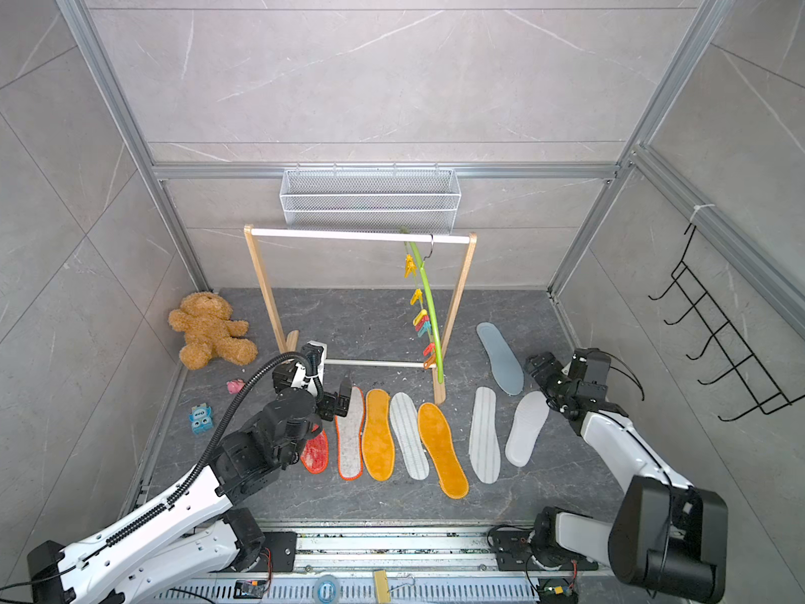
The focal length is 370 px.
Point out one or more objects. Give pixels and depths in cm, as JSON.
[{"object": "brown teddy bear", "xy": [205, 321], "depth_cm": 103.5}, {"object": "white wire mesh basket", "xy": [408, 207], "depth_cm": 95.5}]
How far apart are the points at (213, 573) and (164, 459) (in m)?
0.292
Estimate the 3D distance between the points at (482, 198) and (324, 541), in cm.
93.3
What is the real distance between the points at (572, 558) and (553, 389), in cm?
31.0
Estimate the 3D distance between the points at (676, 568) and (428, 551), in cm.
46.1
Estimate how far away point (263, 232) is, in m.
0.707
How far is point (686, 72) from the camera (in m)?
0.763
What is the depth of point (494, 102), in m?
0.825
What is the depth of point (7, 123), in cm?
57.8
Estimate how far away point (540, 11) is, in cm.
70.7
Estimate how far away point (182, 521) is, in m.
0.453
